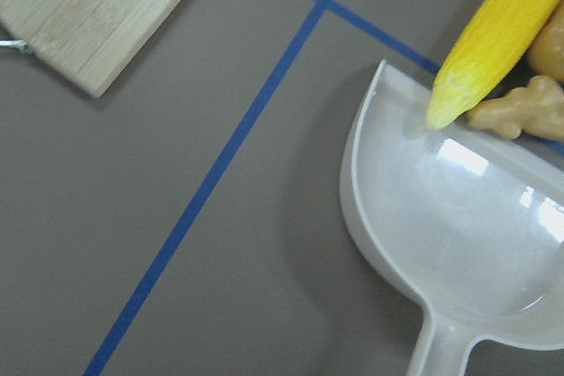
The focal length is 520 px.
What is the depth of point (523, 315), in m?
0.395
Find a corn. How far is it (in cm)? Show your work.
Location: (515, 11)
Endpoints: (474, 14), (525, 50)
Size in pixels = sqrt((525 - 474)**2 + (50 - 14)**2) = 62 px
True size ~ 4.8 cm
Distance = focal length * true size / size in pixels = 520 * 4.8 / 62 = 40.3 cm
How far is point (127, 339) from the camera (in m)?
0.365
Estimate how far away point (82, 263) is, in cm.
37.3
